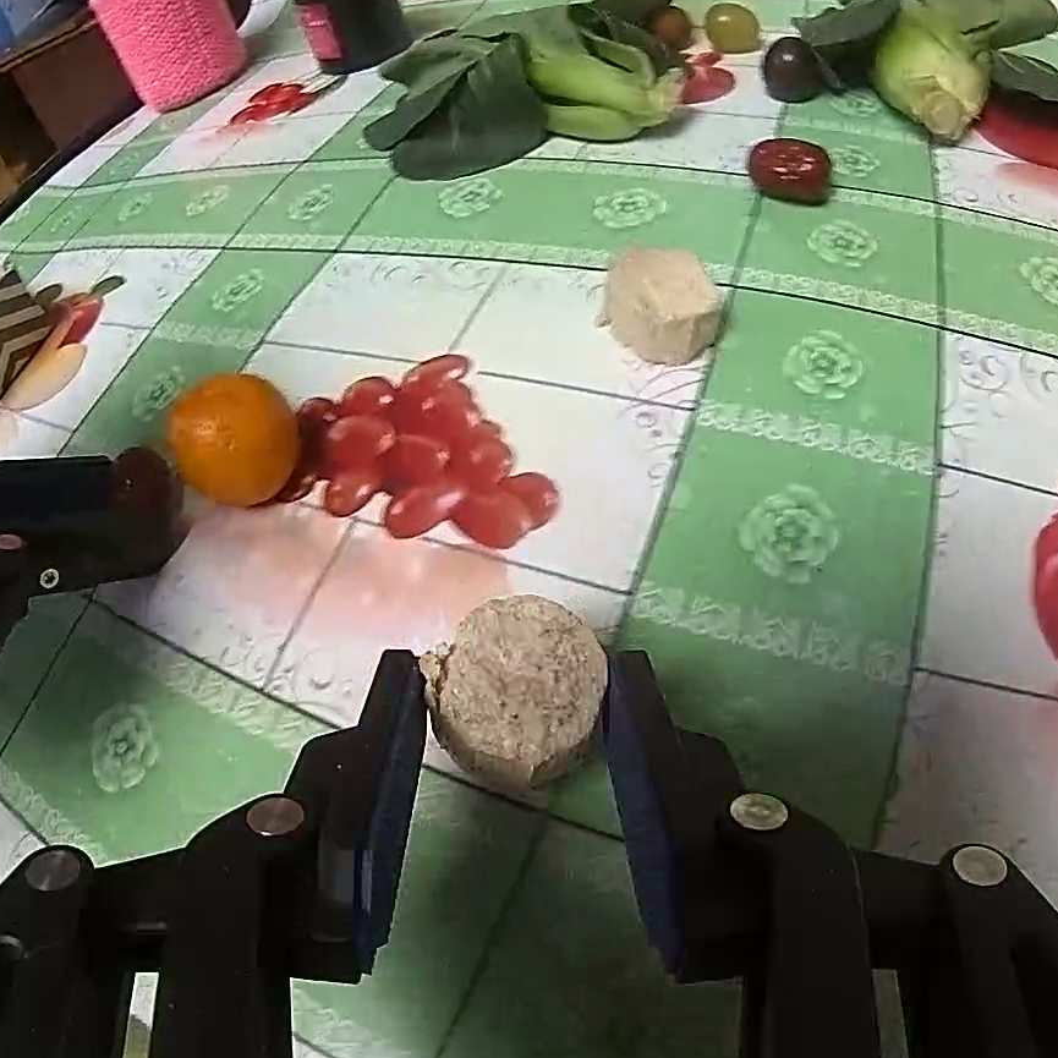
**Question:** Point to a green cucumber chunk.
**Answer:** no green cucumber chunk visible

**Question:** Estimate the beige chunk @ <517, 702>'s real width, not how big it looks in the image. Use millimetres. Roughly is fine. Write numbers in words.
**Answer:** thirty millimetres

